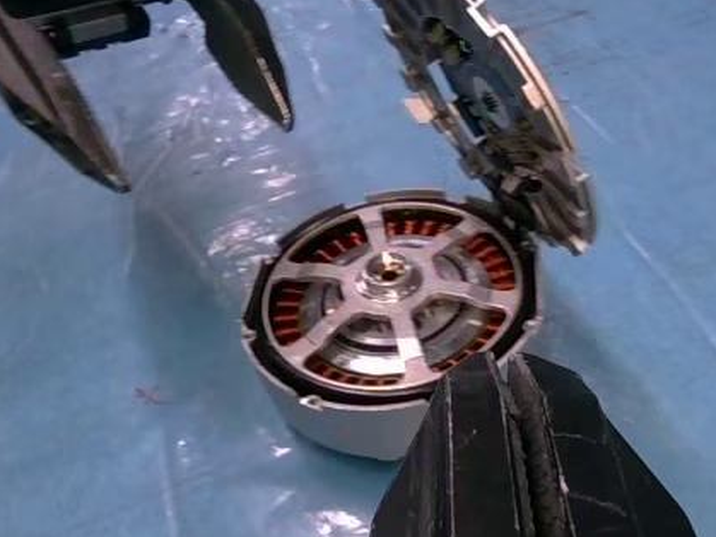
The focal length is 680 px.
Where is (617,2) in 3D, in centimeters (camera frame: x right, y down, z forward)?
(14.7, -15.1, 37.8)

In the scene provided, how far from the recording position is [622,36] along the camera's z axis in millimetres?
348

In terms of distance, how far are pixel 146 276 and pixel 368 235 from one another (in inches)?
4.10

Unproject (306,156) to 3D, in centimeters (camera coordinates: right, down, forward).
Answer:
(-2.3, -5.1, 31.7)

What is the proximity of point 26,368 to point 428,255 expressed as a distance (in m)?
0.15

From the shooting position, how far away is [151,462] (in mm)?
208

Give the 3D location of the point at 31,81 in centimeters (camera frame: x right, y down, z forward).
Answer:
(-8.8, -5.0, 19.4)

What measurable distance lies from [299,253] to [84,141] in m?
0.07

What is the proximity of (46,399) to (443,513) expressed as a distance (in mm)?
206

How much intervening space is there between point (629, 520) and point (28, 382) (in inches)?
9.06

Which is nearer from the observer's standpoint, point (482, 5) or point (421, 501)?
point (421, 501)

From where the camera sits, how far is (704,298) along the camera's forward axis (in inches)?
8.44

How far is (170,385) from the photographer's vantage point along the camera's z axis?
0.23 metres

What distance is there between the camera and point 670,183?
0.26 meters

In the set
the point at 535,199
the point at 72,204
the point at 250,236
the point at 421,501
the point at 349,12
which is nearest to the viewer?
the point at 421,501

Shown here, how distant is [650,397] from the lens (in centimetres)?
19.1

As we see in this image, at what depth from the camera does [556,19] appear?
14.80 inches

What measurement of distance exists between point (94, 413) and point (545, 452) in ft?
0.63

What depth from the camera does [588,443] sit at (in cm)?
7.1

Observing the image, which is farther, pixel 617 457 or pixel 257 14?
pixel 257 14

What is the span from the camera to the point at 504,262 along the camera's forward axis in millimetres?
195

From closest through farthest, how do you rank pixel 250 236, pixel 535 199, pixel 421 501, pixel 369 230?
pixel 421 501, pixel 535 199, pixel 369 230, pixel 250 236

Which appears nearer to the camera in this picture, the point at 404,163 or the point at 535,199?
the point at 535,199
